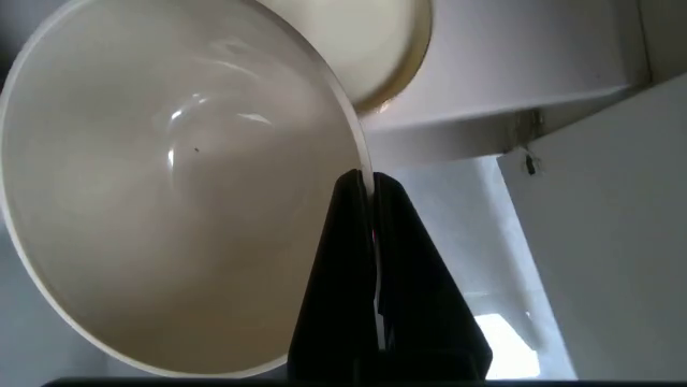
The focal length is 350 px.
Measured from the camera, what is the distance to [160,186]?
197 millimetres

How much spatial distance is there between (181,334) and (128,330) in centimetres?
2.4

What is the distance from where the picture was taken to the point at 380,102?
298 millimetres

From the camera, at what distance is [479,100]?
0.284m

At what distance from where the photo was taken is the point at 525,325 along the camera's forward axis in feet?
2.186

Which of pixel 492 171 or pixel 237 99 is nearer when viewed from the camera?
pixel 237 99

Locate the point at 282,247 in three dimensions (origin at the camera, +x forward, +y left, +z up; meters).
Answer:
(0.192, 0.032, -0.030)

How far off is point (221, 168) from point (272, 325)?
8.8cm

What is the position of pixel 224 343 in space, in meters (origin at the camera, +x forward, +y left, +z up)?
(0.165, 0.055, -0.071)

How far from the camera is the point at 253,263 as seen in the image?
0.195 metres

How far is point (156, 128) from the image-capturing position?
19.0 centimetres

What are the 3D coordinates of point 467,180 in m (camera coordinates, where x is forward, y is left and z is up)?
(0.693, -0.247, 0.025)

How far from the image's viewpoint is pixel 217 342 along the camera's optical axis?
166 millimetres

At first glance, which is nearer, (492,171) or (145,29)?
(145,29)

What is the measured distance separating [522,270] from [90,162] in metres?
0.703

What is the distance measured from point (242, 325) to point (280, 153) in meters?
0.088

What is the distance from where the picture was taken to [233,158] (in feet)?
0.636

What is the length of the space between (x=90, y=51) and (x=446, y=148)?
0.536 m

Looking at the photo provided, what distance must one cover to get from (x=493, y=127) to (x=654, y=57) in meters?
0.355

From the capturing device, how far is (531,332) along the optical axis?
2.181 feet

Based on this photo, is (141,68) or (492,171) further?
(492,171)
